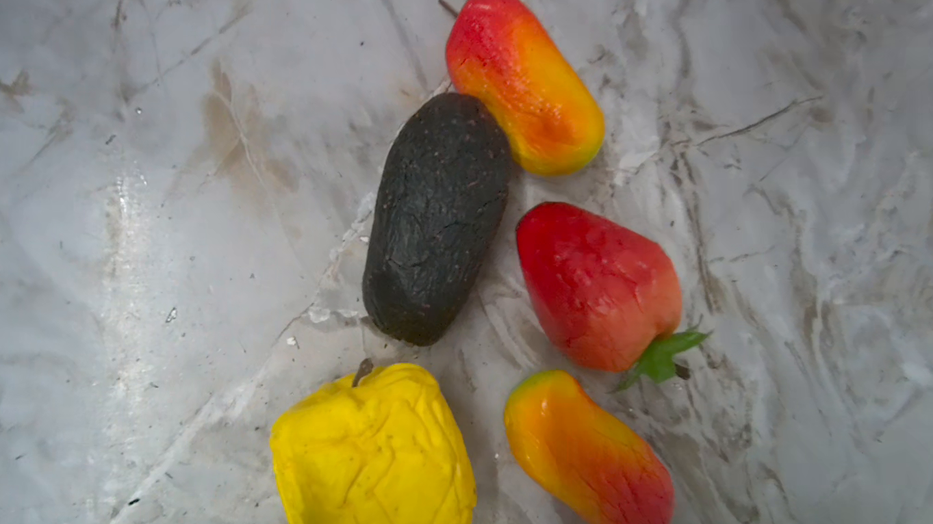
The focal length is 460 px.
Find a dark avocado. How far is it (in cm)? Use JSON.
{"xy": [448, 169], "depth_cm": 16.2}
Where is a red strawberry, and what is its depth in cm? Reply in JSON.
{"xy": [599, 274], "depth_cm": 17.6}
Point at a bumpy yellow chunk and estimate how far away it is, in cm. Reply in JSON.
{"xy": [371, 462], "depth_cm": 13.8}
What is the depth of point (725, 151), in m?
0.24
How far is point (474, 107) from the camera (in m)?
0.17
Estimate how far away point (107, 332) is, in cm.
17.6
